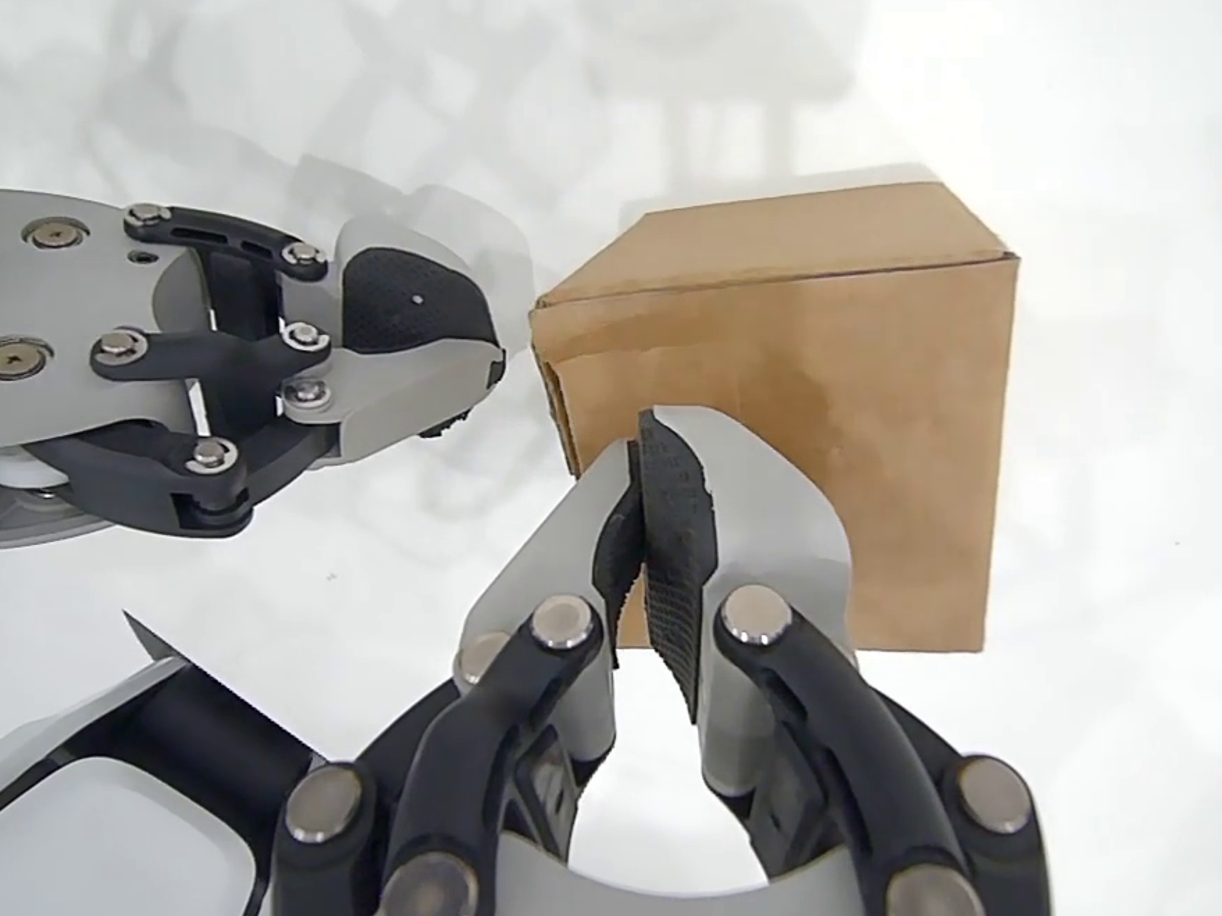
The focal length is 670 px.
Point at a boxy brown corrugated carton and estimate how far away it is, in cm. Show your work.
Position in the image: (851, 324)
Endpoints: (546, 383), (1001, 425)
Span in pixels = √((1001 - 546)² + (425 - 383)²) = 457 px
Actual span ≈ 8.0 cm
Depth = focal length · actual span / span in pixels = 670 · 8.0 / 457 = 11.7 cm
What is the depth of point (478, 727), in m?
0.073
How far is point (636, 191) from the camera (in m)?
0.184
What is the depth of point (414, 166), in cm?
19.1
